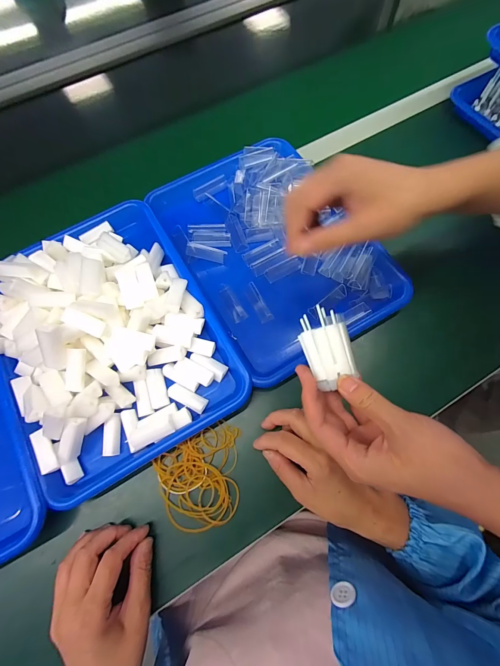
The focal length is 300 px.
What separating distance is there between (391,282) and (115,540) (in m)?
0.423

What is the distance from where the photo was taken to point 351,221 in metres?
0.258

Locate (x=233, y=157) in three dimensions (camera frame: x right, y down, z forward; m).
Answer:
(-0.025, -0.266, 0.446)

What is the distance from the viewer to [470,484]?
0.193 metres

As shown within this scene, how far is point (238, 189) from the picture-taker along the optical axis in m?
0.447

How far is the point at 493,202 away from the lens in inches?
10.80

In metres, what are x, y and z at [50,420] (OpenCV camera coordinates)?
(-0.203, 0.090, 0.301)

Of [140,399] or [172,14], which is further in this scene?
[172,14]

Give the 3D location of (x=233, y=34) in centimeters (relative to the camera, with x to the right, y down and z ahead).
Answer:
(-9.0, -162.6, 160.6)

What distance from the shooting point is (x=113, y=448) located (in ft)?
1.067

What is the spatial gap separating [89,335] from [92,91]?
144.6 centimetres

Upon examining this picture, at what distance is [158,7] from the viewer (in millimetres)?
1262

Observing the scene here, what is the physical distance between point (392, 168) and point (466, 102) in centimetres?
41.5

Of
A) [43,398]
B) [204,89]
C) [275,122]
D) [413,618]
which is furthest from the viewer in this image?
[204,89]

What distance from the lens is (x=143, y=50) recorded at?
129.4cm

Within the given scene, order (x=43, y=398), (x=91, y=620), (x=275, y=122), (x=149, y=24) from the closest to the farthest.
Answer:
(x=91, y=620), (x=43, y=398), (x=275, y=122), (x=149, y=24)

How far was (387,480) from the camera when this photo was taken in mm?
209

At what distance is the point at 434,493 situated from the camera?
0.200 metres

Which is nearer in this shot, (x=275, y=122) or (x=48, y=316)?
(x=48, y=316)

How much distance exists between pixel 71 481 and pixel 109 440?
0.178 ft

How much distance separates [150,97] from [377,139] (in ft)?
4.928

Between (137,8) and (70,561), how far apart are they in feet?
6.352

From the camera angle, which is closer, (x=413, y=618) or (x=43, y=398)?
(x=413, y=618)
